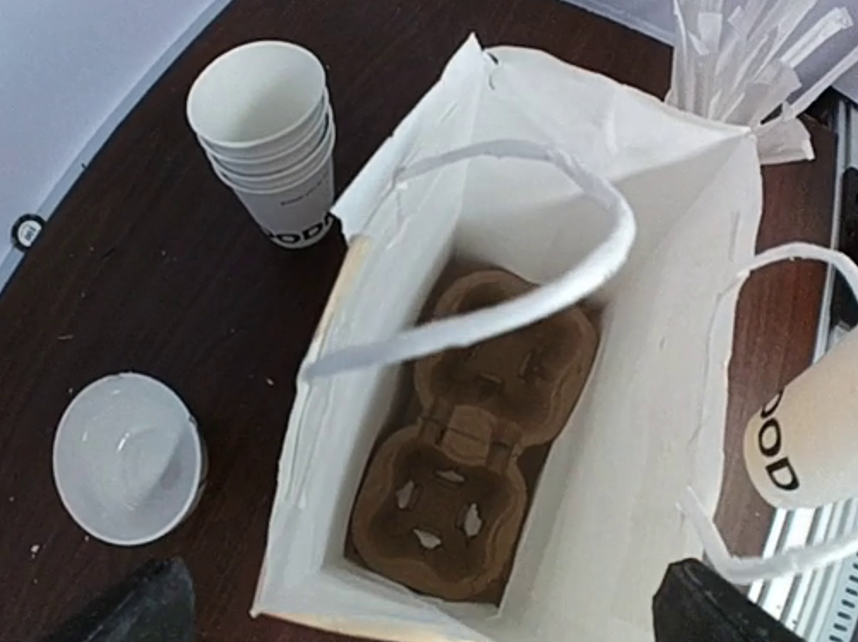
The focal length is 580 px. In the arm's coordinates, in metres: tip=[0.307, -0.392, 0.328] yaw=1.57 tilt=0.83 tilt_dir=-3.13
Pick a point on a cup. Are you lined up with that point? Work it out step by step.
Cup: pixel (828, 439)
Where the gripper would land if it went straight down: (428, 553)
Offset right in the picture ≈ 0.175 m
Offset up in the picture ≈ 0.038 m
Picture right, in the arm's axes = (cos(yaw), sin(yaw)) = (cos(1.57), sin(1.57)) = (0.001, 1.000)
Picture up, in the arm's axes = (-sin(yaw), cos(yaw)) = (-1.000, 0.001)
Move = offset right · picture right + offset up · picture up = 0.175 · (0.001, 1.000) + 0.038 · (-1.000, 0.001) = (-0.038, 0.175) m
New position = tip + move = (0.307, -0.392) + (-0.038, 0.175) = (0.269, -0.217) m
Distance to move = √((-0.038)² + 0.175²) = 0.179 m
Lined up (within 0.02 m)? 0.179 ≥ 0.02, so no
